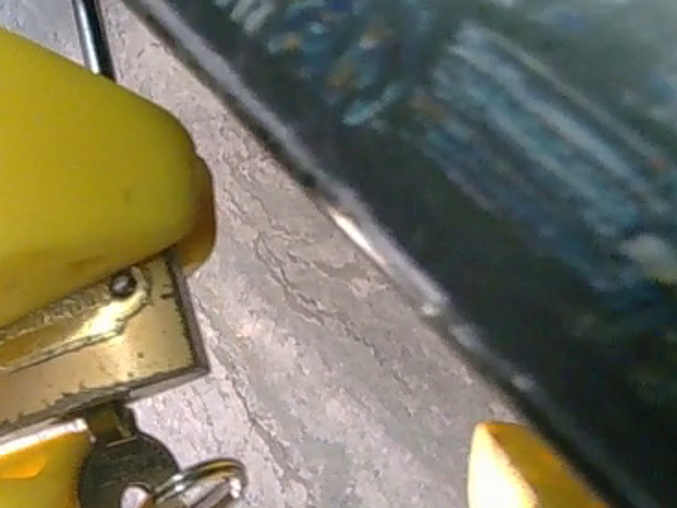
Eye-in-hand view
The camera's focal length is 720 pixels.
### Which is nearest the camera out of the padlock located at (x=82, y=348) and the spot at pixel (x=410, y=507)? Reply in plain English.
The padlock located at (x=82, y=348) is in front.

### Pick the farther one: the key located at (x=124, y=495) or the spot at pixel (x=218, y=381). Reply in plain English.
The spot at pixel (x=218, y=381) is the farther one.

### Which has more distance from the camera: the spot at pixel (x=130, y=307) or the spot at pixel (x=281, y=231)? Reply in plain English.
The spot at pixel (x=281, y=231) sits farther back.

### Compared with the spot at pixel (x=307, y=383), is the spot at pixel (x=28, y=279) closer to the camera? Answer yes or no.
Yes.

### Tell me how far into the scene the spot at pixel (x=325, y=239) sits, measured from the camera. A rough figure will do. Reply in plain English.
That's 17 cm.

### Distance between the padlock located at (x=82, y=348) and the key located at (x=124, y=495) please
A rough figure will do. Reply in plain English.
Best guess: 2 cm.

